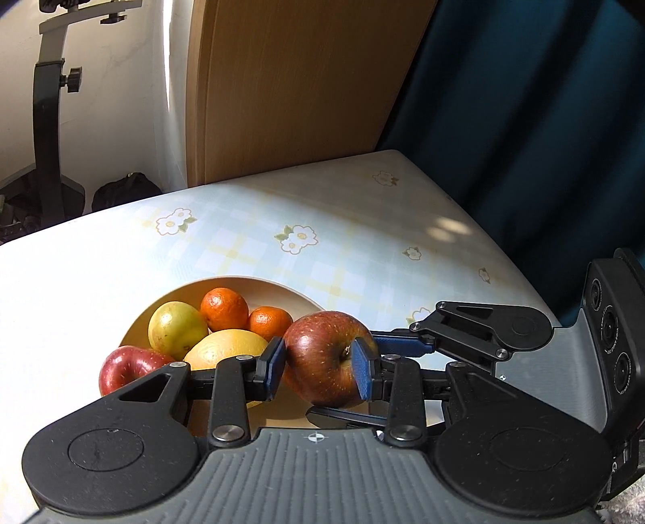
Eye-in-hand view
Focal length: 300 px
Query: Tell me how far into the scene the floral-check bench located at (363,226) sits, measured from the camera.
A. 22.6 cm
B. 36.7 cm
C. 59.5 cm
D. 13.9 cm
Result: B
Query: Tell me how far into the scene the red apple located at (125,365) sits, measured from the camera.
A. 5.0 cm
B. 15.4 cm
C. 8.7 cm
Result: B
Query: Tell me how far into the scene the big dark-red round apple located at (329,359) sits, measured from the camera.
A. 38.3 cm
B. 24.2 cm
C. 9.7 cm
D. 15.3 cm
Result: D
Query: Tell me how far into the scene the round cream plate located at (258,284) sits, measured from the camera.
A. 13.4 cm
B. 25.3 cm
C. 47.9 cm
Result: B
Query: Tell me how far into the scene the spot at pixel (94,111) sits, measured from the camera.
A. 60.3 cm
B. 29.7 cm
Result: A
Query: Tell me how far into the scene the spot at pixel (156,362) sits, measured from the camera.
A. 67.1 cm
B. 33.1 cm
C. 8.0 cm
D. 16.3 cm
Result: D
